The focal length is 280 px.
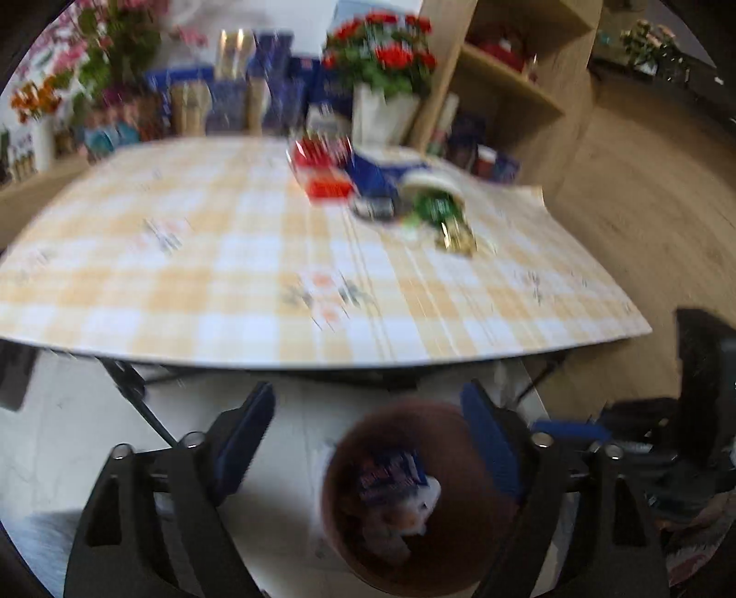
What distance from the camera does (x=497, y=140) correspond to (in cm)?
88.0

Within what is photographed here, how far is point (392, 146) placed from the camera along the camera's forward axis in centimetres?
65.6

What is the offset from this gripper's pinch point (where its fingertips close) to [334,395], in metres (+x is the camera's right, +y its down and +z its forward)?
(-0.080, 0.193, 0.565)

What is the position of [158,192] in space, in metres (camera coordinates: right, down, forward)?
(-0.281, -0.155, 0.286)

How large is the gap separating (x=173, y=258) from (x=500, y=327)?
30.9 cm

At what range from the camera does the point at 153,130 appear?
19.86 inches

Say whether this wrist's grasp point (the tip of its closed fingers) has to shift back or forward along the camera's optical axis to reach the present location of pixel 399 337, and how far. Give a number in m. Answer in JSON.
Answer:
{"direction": "forward", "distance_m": 0.080}

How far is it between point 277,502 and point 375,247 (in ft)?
1.78

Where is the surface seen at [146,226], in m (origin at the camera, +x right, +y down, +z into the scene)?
(-0.238, -0.087, 0.230)

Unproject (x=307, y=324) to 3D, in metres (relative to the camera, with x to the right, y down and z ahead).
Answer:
(-0.041, 0.013, 0.198)

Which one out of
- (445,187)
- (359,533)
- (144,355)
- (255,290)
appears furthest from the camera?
(359,533)

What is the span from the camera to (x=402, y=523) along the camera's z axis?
34.1cm

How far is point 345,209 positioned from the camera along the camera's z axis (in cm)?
34.0

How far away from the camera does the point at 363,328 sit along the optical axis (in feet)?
0.68

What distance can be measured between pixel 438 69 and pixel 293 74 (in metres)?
0.43

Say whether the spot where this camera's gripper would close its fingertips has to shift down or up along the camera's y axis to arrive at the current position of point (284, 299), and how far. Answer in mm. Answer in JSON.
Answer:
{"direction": "up", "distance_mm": 40}

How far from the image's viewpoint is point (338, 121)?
2.526 ft

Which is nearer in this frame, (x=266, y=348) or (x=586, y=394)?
(x=266, y=348)

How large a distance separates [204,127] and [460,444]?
3.177 feet

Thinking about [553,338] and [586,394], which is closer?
[553,338]

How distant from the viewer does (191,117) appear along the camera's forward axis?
1.850 feet

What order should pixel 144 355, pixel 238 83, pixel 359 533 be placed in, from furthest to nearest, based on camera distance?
pixel 238 83, pixel 359 533, pixel 144 355

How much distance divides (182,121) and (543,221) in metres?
1.05

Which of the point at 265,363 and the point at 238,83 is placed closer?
the point at 265,363

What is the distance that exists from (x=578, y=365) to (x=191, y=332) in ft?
3.22

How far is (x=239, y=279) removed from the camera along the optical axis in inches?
8.32

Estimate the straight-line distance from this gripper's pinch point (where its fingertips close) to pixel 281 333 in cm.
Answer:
8.1
